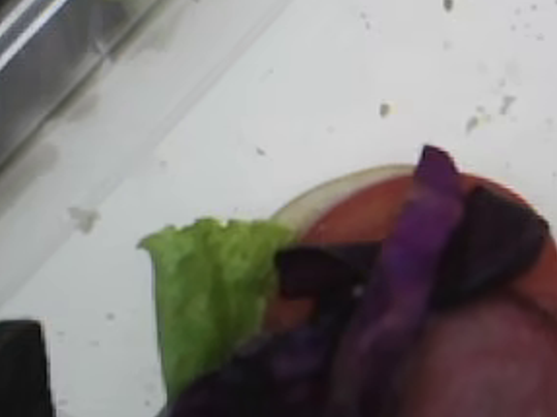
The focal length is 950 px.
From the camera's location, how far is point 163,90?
0.693ft

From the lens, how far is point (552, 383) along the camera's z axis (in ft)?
0.527

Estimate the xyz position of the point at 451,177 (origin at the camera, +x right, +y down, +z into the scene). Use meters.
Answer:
(0.031, -0.006, 0.171)

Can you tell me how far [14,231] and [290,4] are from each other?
7.7cm

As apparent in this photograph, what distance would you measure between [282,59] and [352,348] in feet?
0.241

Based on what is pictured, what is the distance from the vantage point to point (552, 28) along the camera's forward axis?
0.647 feet

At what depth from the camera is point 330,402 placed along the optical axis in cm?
16.0

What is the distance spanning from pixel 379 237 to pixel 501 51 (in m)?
0.054

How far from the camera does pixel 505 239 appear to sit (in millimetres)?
165

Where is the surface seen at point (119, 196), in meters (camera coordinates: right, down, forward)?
(-0.034, -0.003, 0.212)

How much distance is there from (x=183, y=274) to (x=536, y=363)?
2.62 inches

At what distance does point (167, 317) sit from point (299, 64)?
0.203 ft

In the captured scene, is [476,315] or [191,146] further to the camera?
[191,146]

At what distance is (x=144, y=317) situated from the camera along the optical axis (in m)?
0.209

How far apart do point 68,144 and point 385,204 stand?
75 millimetres

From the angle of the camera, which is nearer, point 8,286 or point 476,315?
point 476,315

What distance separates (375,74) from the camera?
20.3 cm

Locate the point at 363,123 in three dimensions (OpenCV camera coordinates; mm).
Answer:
(18, -18, 203)

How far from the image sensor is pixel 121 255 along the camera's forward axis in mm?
211

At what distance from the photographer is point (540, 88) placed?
0.197 m

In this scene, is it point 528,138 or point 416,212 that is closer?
point 416,212
